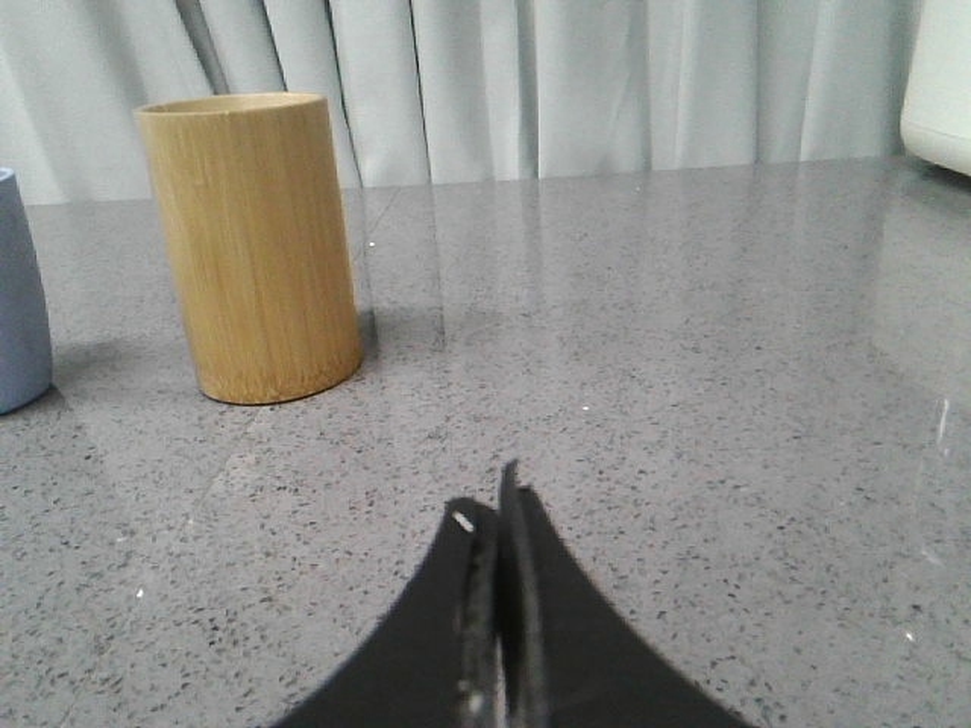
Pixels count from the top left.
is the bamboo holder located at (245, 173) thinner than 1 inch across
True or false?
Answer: false
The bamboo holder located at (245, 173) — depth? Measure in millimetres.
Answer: It's about 303 millimetres away.
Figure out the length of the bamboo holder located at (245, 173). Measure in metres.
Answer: That's around 0.148 metres.
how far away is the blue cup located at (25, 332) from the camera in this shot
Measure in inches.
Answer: I'd say 13.8 inches.
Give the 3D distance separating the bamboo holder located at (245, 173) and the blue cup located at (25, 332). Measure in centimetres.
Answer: Just about 14.1 centimetres.
